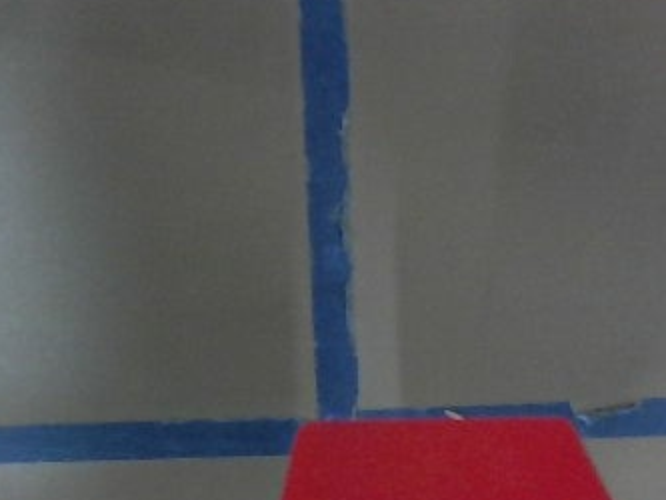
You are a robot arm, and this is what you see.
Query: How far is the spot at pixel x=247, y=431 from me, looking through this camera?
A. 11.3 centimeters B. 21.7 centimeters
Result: B. 21.7 centimeters
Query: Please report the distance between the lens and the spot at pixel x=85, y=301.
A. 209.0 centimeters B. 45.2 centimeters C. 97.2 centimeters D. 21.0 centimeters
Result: D. 21.0 centimeters
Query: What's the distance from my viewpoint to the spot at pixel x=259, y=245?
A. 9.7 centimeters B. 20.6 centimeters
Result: B. 20.6 centimeters
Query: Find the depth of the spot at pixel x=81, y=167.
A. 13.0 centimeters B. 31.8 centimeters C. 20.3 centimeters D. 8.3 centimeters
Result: C. 20.3 centimeters
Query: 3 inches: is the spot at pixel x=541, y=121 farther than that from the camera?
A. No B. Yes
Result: B. Yes
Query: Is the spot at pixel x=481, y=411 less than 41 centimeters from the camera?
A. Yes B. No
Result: A. Yes
